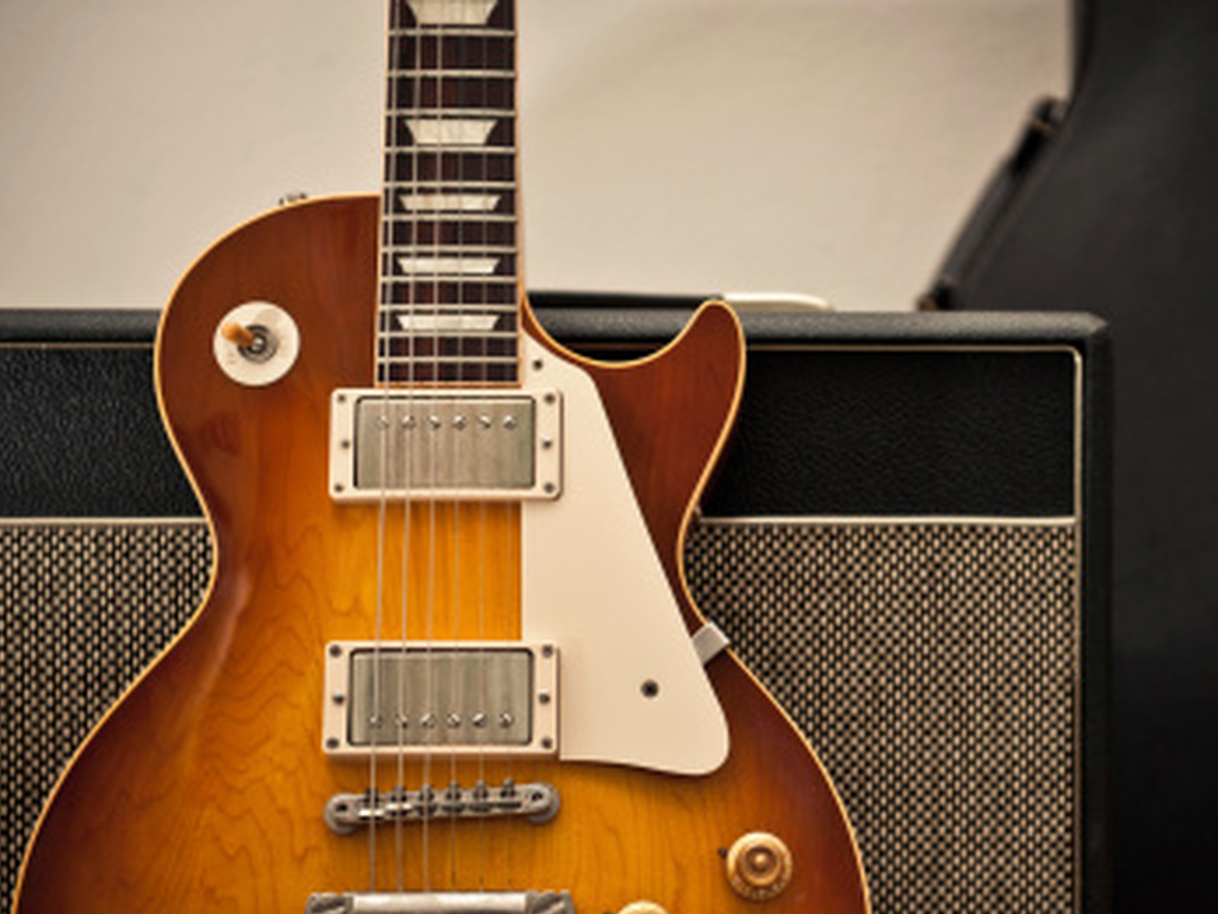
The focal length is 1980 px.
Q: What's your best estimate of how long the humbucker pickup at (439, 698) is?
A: About 90 millimetres
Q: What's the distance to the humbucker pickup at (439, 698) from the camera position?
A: About 775 millimetres
